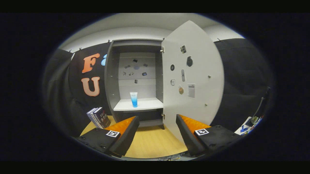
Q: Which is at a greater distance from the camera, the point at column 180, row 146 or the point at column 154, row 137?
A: the point at column 154, row 137
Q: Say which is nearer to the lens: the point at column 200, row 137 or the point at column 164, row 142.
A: the point at column 200, row 137
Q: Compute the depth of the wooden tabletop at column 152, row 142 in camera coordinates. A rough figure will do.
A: 47 centimetres
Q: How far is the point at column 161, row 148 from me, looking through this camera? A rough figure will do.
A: 40 centimetres
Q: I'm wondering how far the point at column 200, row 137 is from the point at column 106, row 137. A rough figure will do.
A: 10 centimetres
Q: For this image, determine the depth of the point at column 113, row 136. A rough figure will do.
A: 6 centimetres
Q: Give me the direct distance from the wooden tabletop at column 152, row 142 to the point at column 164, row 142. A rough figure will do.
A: 9 centimetres
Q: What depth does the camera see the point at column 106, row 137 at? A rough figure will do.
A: 6 centimetres
